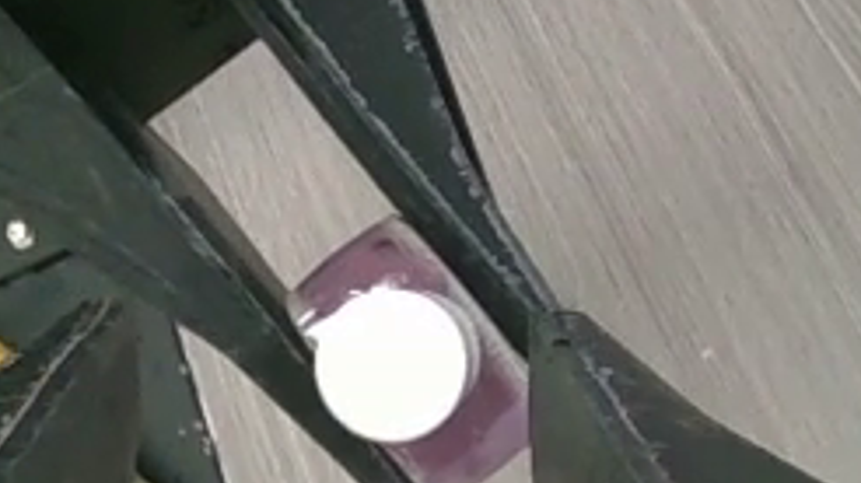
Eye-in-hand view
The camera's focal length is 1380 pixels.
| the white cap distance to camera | 0.16 m |
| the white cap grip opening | 0.02 m |
